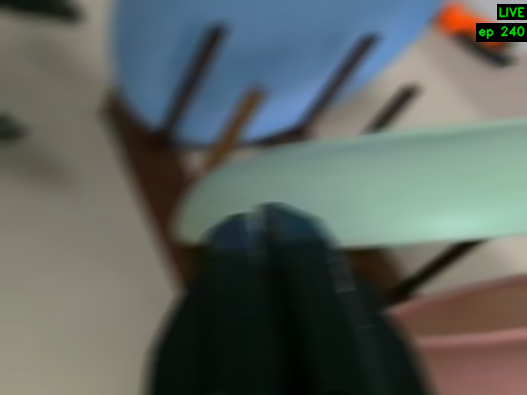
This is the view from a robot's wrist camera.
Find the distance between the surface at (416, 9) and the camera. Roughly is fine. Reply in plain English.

The surface at (416, 9) sits about 31cm away.

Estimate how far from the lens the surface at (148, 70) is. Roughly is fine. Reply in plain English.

Roughly 24cm.

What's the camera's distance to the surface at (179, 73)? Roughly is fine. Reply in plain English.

Approximately 25cm.

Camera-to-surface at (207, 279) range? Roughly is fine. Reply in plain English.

Roughly 7cm.

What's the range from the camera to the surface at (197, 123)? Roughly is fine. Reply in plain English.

Roughly 28cm from the viewpoint.

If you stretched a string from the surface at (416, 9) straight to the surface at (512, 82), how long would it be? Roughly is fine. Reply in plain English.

I'd say 34cm.

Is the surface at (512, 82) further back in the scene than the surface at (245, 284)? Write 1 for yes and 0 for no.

1

